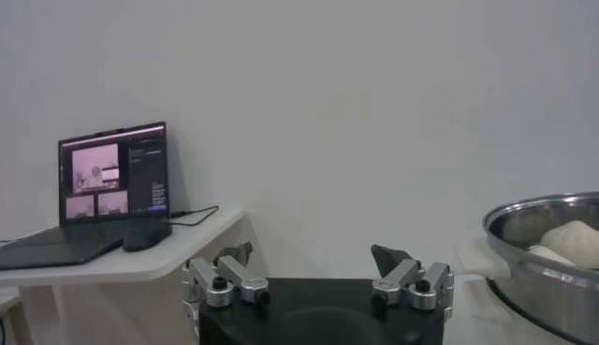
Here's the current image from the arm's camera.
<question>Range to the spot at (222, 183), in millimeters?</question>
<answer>Its depth is about 812 millimeters.</answer>
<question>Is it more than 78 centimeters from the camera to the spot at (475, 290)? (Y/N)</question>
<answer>N</answer>
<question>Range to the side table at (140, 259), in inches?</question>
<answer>It's 20.5 inches away.</answer>
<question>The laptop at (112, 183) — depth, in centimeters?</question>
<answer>It's about 82.7 centimeters away.</answer>
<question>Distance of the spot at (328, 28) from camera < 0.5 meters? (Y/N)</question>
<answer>N</answer>
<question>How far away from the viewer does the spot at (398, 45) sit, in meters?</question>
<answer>0.684 meters.</answer>
